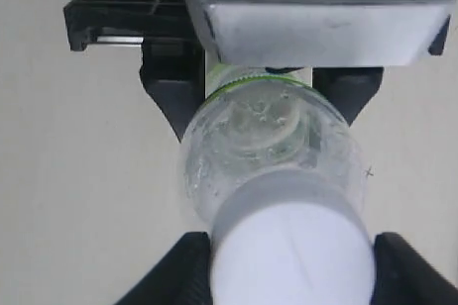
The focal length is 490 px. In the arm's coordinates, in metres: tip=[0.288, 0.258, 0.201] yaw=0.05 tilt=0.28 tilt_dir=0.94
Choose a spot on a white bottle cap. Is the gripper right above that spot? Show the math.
White bottle cap: pixel (290, 272)
Where the gripper would land: (225, 137)
Gap right in the picture ≈ -0.005 m (measured parallel to the ground, though from here the point appears right of the landing spot)
Gap up in the picture ≈ 0.009 m (measured parallel to the ground, though from here the point appears below the landing spot)
Picture right, in the arm's axes = (cos(yaw), sin(yaw)) = (cos(0.05), sin(0.05)) = (0.999, 0.050)
Picture up, in the arm's axes = (-sin(yaw), cos(yaw)) = (-0.050, 0.999)
Move = gap right × picture right + gap up × picture up = -0.005 × (0.999, 0.050) + 0.009 × (-0.050, 0.999) = (-0.005, 0.009) m
New position = tip + move = (0.288, 0.258) + (-0.005, 0.009) = (0.283, 0.267) m
Length of the move = √((-0.005)² + 0.009²) = 0.010 m
Lined up (within 0.02 m)? 0.010 < 0.02, so yes
